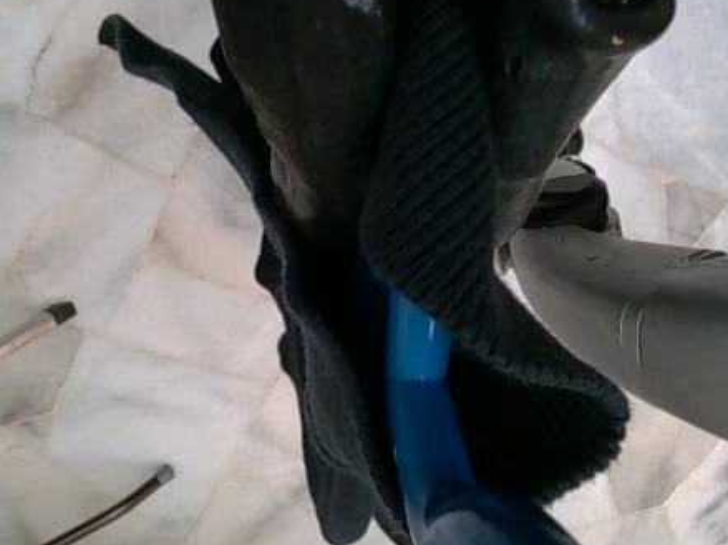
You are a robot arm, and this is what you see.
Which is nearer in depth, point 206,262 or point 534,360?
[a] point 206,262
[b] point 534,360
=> [b]
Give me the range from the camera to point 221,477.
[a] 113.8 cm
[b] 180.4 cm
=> [a]
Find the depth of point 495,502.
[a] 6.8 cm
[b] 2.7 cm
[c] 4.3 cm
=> [a]
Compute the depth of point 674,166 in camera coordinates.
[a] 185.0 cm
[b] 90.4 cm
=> [b]
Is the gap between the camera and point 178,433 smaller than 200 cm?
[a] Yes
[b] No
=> [a]
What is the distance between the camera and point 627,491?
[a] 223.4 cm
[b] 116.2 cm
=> [b]
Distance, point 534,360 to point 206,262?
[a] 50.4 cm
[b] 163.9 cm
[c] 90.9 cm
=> [c]
